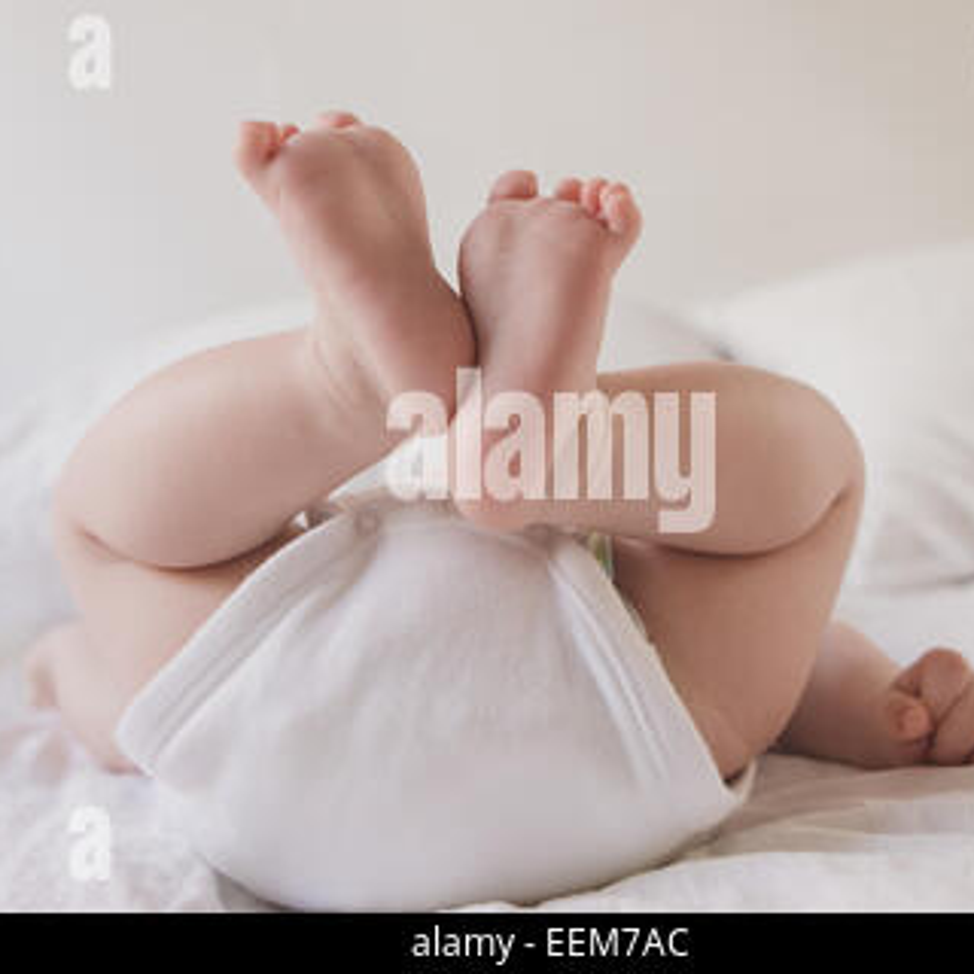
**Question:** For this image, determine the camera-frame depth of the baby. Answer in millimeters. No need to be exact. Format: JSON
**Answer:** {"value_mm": 579}

